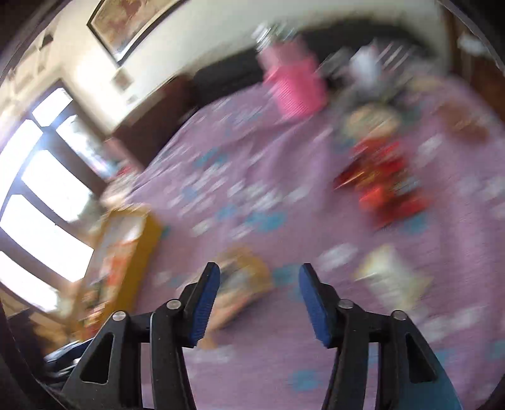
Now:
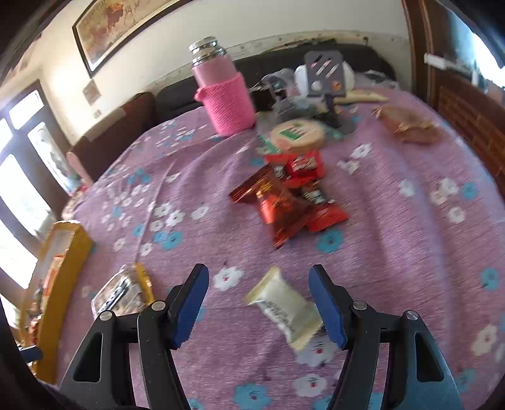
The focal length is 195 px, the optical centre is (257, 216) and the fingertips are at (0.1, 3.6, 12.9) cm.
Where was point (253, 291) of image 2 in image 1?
[363, 268]
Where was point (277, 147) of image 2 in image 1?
[359, 134]
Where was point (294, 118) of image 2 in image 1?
[366, 104]
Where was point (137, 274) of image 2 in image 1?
[246, 255]
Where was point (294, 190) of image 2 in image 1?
[387, 178]
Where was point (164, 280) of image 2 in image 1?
[273, 262]
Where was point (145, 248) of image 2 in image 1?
[239, 231]
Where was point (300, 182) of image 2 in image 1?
[390, 172]
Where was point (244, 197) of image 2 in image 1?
[347, 184]
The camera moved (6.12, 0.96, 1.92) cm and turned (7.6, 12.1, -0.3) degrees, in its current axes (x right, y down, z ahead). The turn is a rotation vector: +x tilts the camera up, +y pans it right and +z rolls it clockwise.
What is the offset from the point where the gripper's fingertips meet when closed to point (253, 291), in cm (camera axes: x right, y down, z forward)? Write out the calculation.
Match in image 1: (363, 268)
Lens distortion: too large to triangulate
Estimated depth ≈ 13.1 cm
Right of the camera ≈ -0.3 cm
Down from the camera ≈ 5.3 cm
From the fingertips = (right, down, depth) - fingertips = (-0.3, 5.3, 13.1) - (0.1, 3.6, 12.9) = (-0.4, 1.7, 0.2) cm
Between the fingers? maybe
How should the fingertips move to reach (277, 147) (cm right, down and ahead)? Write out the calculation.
Match in image 1: (359, 134)
Lens distortion: too large to triangulate
Estimated depth ≈ 22.8 cm
Right of the camera ≈ 2.4 cm
Down from the camera ≈ -8.6 cm
From the fingertips = (right, down, depth) - fingertips = (2.4, -8.6, 22.8) - (0.1, 3.6, 12.9) = (2.3, -12.2, 9.9) cm
Between the fingers? no
